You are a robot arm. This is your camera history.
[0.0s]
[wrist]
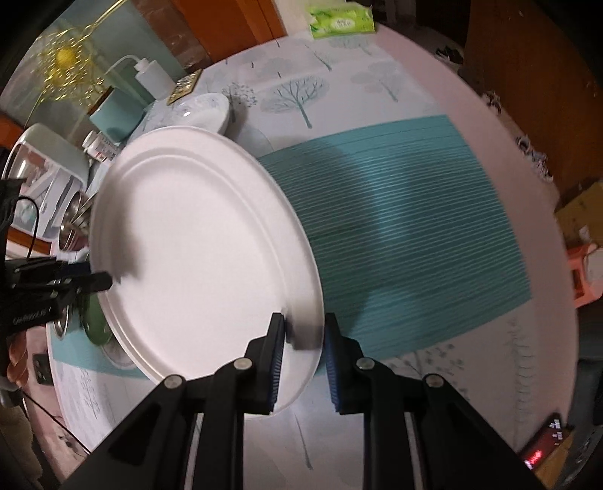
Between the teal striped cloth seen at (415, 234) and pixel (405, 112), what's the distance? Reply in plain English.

It's about 17.1 cm.

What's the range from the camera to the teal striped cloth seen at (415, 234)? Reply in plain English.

Estimated at 19.8 cm.

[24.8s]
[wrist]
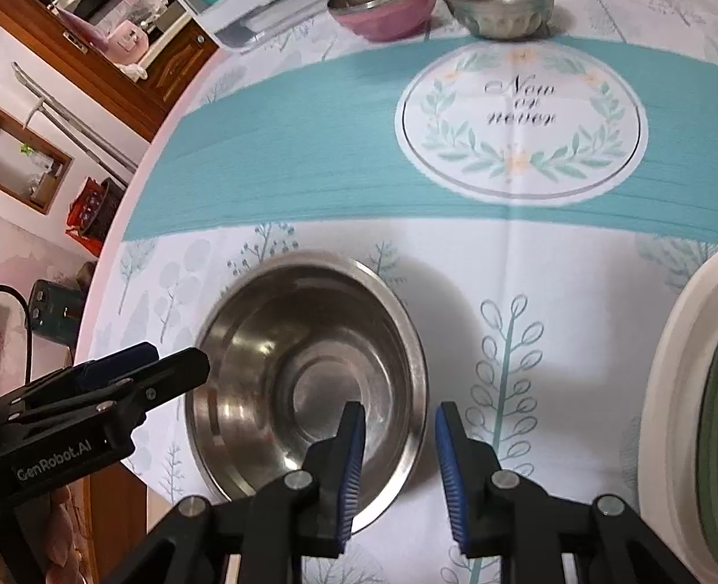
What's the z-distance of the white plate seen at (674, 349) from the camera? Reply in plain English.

11.9 cm or so.

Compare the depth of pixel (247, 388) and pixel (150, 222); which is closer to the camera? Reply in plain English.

Going with pixel (247, 388).

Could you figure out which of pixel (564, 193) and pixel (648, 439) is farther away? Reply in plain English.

pixel (564, 193)

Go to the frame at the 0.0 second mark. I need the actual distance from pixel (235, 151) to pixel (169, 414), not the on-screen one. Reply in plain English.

Looks like 10.9 cm.

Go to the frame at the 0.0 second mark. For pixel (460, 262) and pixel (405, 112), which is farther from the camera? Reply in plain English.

Pixel (405, 112) is deeper.

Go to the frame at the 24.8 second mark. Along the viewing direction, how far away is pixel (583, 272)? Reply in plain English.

Depth: 16.9 cm.

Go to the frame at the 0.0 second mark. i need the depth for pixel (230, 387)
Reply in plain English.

About 6.4 cm from the camera.

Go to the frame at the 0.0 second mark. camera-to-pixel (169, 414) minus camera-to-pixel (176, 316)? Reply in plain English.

I'd say -11.4 cm.

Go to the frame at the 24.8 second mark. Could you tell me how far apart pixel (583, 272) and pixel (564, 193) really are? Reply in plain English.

Around 5.5 cm, point to point.

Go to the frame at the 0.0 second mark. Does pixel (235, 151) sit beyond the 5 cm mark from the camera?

yes

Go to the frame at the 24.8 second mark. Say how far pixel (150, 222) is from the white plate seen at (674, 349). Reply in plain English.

That's roughly 50.9 cm.

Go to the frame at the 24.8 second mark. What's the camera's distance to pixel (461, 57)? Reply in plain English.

Estimated at 26.8 cm.

